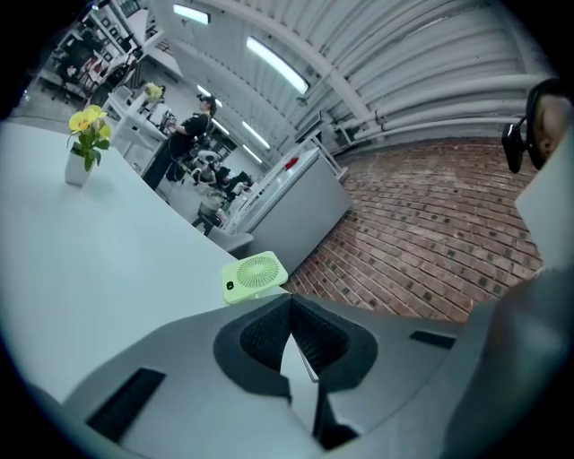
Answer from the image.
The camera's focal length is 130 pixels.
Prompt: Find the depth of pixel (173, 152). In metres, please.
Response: That's 1.313 m.

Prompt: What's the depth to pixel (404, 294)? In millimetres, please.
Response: It's about 497 mm away.

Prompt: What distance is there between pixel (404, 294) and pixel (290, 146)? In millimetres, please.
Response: Best guess: 4188 mm.

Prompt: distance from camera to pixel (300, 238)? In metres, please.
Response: Its depth is about 1.041 m.

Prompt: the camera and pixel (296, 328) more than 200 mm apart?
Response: no

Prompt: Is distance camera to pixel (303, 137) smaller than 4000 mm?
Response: yes

